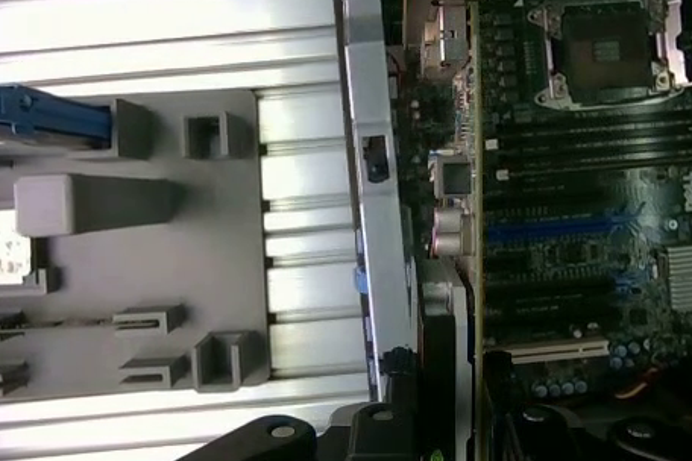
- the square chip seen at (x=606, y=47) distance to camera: 40.3 cm.
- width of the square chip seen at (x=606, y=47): 6.1 cm.
